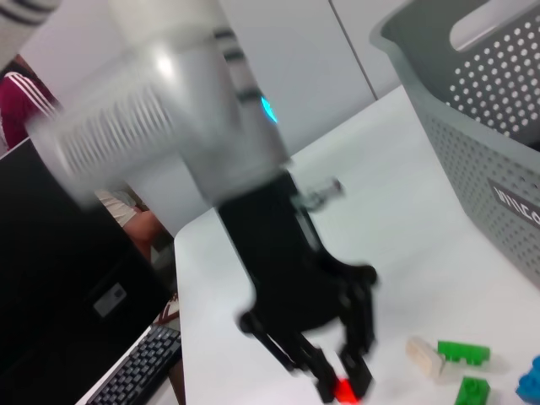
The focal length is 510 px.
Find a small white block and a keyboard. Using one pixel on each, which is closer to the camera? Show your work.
Small white block: at (423, 354), depth ≈ 38.3 cm
Keyboard: at (141, 373), depth ≈ 85.4 cm
Comparison: 38.3 < 85.4
Closer: small white block
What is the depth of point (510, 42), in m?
0.441
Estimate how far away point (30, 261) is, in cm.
68.5
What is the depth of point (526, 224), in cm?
30.6
